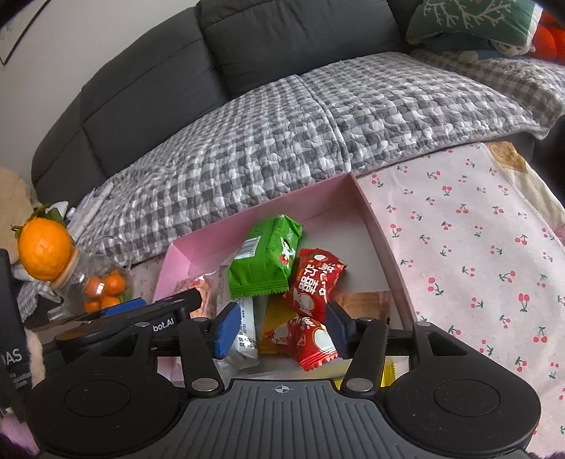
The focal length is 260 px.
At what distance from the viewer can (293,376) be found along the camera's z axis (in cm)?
16.6

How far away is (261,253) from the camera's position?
22.3 centimetres

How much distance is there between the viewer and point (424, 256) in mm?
221

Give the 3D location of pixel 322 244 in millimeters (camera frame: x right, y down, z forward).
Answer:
(42, 1, 280)

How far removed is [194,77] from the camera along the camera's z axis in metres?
0.66

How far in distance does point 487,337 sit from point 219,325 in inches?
7.62

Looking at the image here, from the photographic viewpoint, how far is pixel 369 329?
87 millimetres

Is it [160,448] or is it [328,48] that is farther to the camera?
[328,48]

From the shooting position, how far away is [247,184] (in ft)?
1.10

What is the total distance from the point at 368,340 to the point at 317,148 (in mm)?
279

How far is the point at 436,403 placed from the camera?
4.4 centimetres

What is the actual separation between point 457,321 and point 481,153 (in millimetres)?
223

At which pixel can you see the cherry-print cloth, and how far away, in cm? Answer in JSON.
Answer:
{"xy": [459, 254], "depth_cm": 20.4}

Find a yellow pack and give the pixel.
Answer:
[274,325]

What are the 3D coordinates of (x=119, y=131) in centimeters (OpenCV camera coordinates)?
(-57.2, -39.4, 73.1)

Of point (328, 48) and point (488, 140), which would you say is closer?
point (488, 140)

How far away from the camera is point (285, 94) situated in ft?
1.74

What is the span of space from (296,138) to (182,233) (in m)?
0.21
